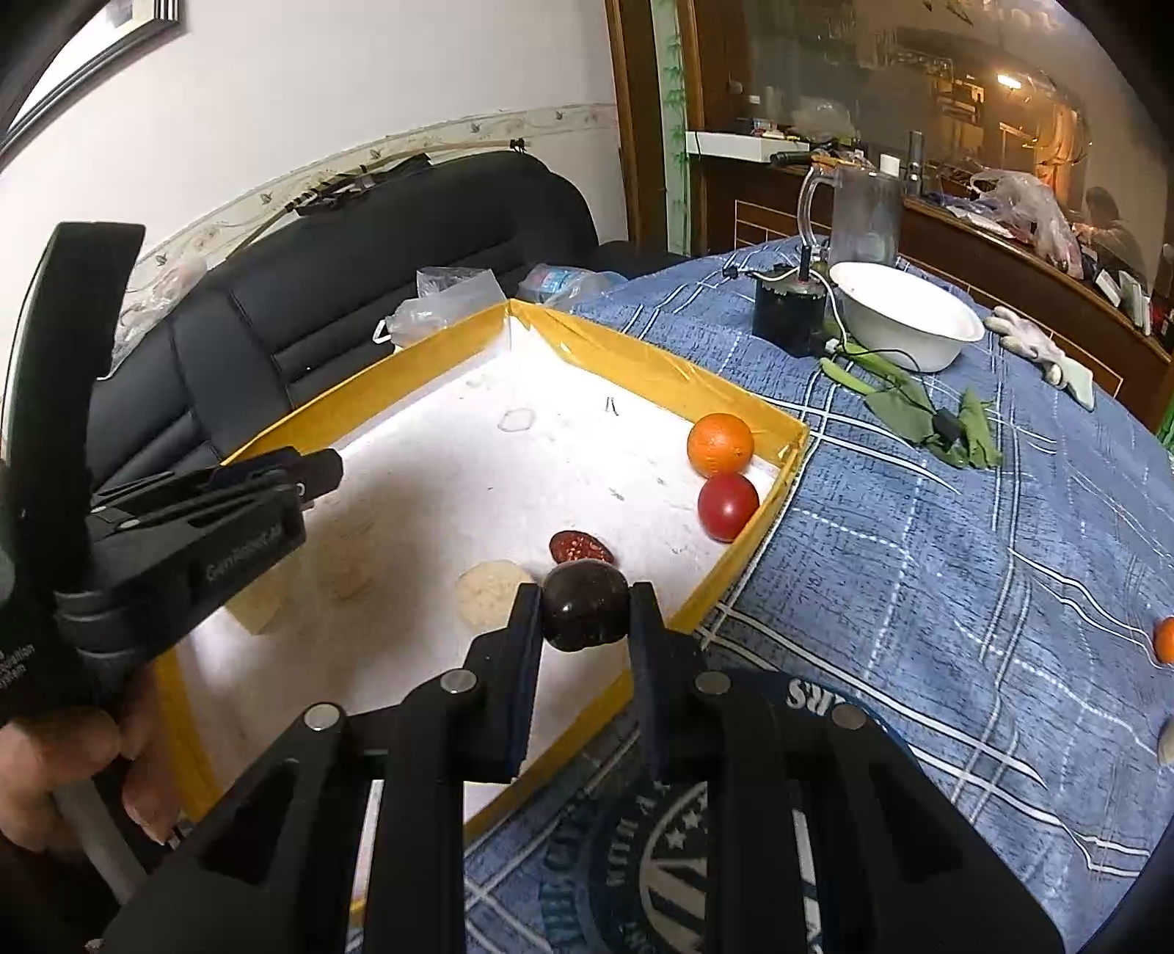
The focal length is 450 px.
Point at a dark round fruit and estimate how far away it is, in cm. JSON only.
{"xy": [585, 606], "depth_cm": 11.0}
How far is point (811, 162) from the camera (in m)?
0.666
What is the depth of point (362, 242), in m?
0.755
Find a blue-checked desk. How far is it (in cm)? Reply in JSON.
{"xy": [954, 588], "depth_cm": 16.6}
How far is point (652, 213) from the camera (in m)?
1.197
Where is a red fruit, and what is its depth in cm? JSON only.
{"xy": [727, 505], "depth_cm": 19.4}
